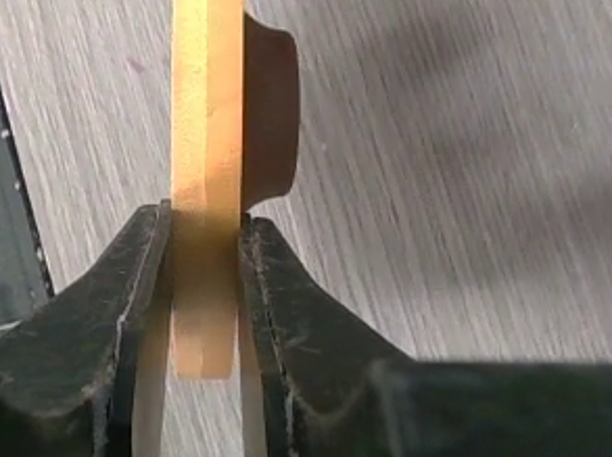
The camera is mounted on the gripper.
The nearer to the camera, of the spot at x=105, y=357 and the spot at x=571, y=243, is the spot at x=105, y=357.
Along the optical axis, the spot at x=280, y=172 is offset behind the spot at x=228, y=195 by 4 centimetres.
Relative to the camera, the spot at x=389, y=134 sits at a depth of 27 centimetres.
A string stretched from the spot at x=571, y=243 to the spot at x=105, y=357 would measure 20 centimetres.
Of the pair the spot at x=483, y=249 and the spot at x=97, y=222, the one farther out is the spot at x=97, y=222.
